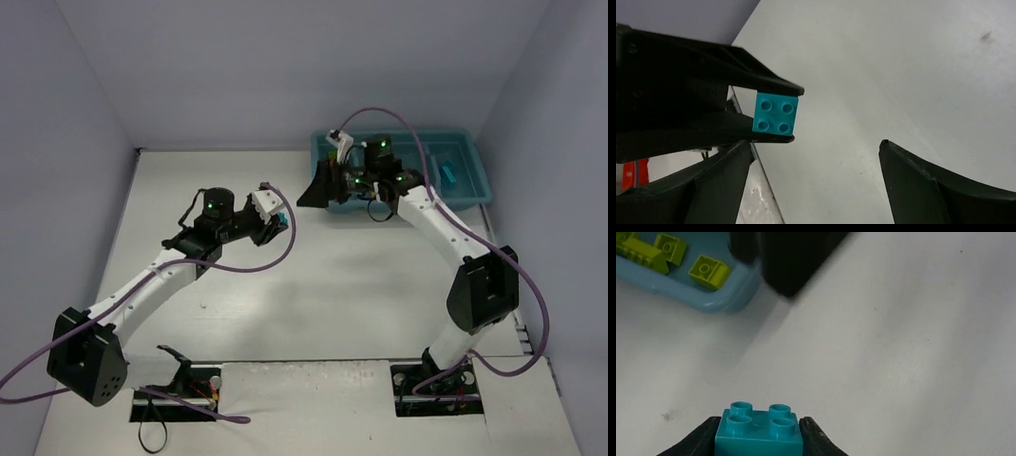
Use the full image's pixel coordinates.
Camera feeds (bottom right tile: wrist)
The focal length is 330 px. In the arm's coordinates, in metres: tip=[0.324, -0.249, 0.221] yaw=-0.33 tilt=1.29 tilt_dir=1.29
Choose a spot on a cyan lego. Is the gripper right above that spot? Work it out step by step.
Cyan lego: pixel (759, 446)
Spot straight below the gripper: (757, 425)
Offset right in the image ≈ 0.008 m
Offset up in the image ≈ -0.018 m
Image right, in the arm's axes = (cos(yaw), sin(yaw)) = (cos(-0.33), sin(-0.33)) = (0.946, -0.324)
Image up, in the arm's axes = (-sin(yaw), cos(yaw)) = (0.324, 0.946)
Move = offset right · image right + offset up · image up = 0.008 · (0.946, -0.324) + (-0.018) · (0.324, 0.946) = (0.002, -0.020) m
Goal = tip + move = (0.324, -0.249) + (0.002, -0.020) = (0.326, -0.269) m
Length of the move = √(0.002² + (-0.020)²) = 0.02010 m
Lined up (within 0.02 m)? 0.02010 ≥ 0.02, so no
